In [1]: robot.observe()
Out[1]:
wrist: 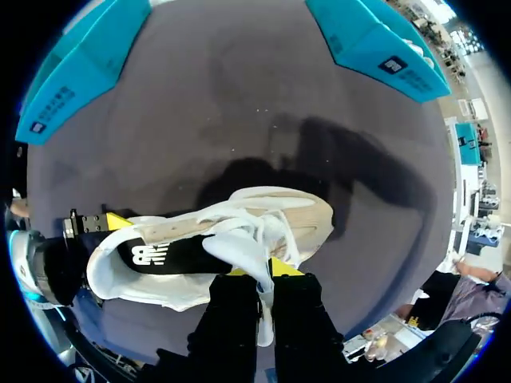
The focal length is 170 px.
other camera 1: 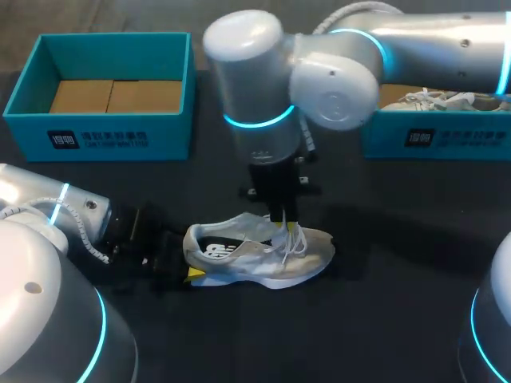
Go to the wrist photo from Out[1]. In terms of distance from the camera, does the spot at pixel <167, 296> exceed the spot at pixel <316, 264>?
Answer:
No.
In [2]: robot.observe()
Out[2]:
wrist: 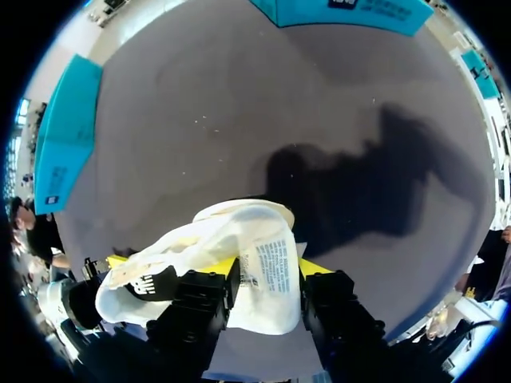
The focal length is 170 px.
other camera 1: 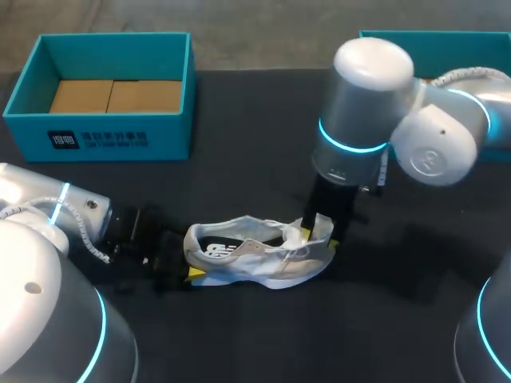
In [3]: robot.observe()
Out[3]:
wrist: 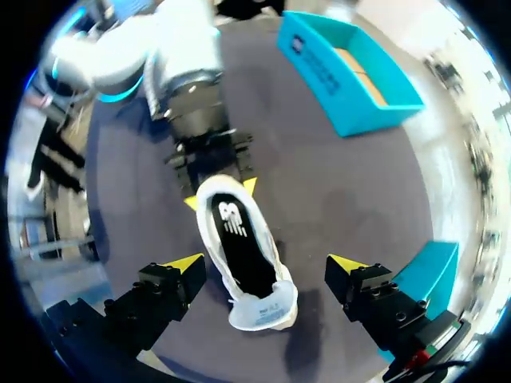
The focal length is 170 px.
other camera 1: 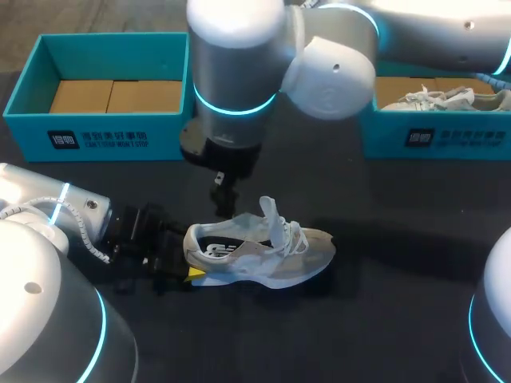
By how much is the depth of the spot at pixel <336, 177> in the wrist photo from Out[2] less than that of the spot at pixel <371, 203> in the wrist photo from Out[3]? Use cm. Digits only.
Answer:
16.6
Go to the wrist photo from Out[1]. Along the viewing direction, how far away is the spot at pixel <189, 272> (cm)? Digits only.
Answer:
17.1
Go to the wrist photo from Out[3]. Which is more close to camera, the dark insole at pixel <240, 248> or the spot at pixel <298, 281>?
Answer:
dark insole at pixel <240, 248>
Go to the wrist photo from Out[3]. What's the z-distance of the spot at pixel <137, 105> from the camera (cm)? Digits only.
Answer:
28.6
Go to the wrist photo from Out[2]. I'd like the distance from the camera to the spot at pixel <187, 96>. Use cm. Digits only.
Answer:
17.7
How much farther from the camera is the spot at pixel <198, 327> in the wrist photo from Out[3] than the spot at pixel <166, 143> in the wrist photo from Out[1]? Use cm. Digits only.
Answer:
6.8
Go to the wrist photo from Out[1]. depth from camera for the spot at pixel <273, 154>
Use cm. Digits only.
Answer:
21.7
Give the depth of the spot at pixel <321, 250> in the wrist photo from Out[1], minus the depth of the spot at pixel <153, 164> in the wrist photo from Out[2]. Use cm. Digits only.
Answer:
5.4
